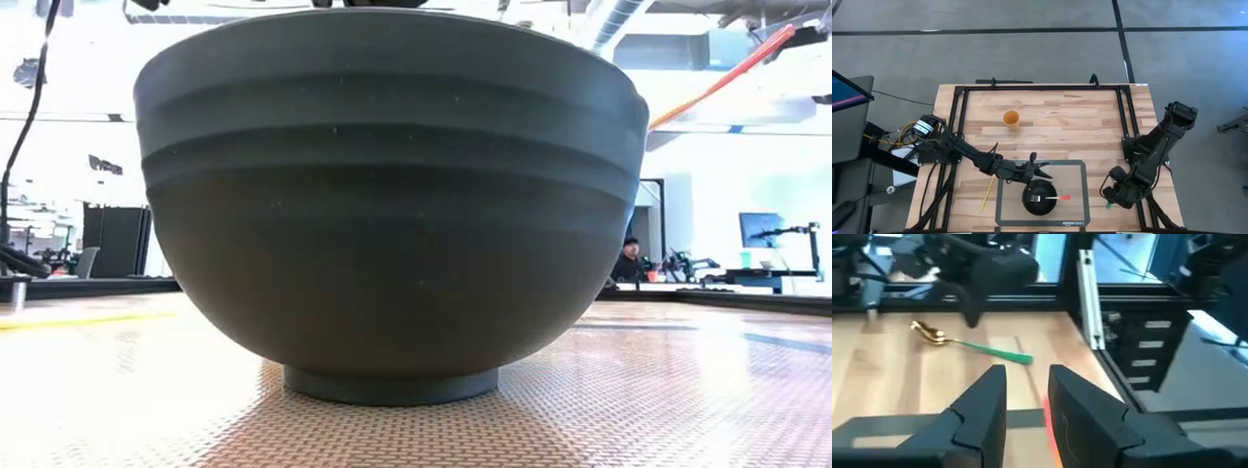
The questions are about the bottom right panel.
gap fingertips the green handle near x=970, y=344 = 368 mm
